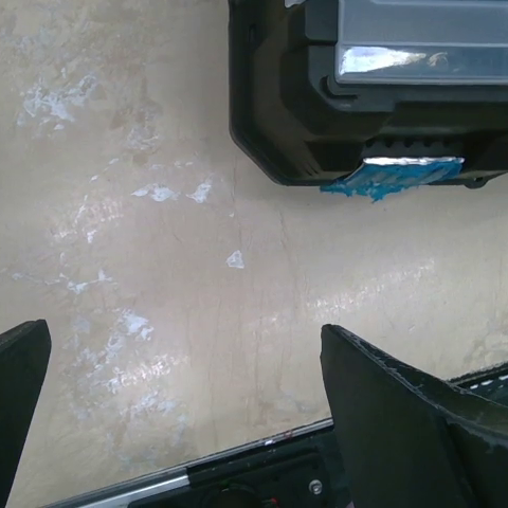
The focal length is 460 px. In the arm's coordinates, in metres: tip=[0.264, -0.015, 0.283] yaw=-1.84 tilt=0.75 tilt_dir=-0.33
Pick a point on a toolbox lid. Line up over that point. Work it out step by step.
Toolbox lid: at (410, 41)
Spot straight below the gripper: (180, 256)
Error right in the image ≈ 0.105 m
Error up in the image ≈ 0.118 m
Image right, in the arm's axes = (cos(yaw), sin(yaw)) = (cos(-1.84), sin(-1.84)) = (-0.266, -0.964)
Image up, in the arm's axes = (-sin(yaw), cos(yaw)) = (0.964, -0.266)
Move = error right × image right + error up × image up = 0.105 × (-0.266, -0.964) + 0.118 × (0.964, -0.266) = (0.086, -0.133) m
Goal = tip + move = (0.264, -0.015) + (0.086, -0.133) = (0.350, -0.148) m
Length of the move = √(0.086² + (-0.133)²) = 0.158 m
Lined up already (within 0.02 m)? 0.158 ≥ 0.02, so no
